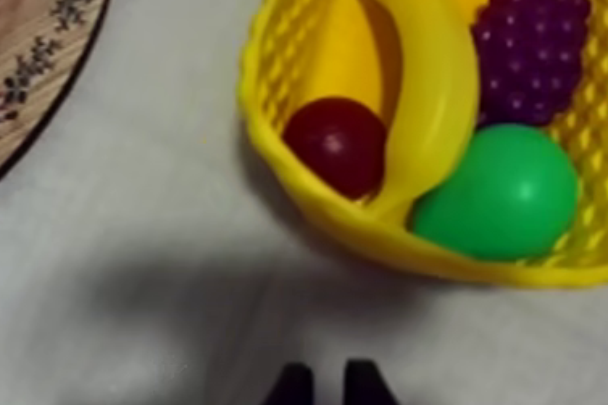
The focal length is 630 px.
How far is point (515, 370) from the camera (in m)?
0.306
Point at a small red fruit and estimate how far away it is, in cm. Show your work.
Location: (334, 144)
Edges: (305, 105), (381, 181)
Apparent span = sqrt((381 - 305)**2 + (181 - 105)**2) = 107 px
Physical span ~ 4.3 cm
Distance = focal length * physical span / apparent span = 630 * 4.3 / 107 = 25.3 cm
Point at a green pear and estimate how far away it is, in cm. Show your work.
Location: (507, 192)
Edges: (458, 164), (553, 246)
Apparent span = sqrt((553 - 458)**2 + (246 - 164)**2) = 125 px
Physical span ~ 5.2 cm
Distance = focal length * physical span / apparent span = 630 * 5.2 / 125 = 26.2 cm
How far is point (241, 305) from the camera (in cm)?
28.3
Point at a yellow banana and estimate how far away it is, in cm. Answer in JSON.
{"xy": [426, 73], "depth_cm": 25.2}
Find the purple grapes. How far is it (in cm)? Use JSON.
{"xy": [533, 37], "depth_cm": 28.5}
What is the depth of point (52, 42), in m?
0.271
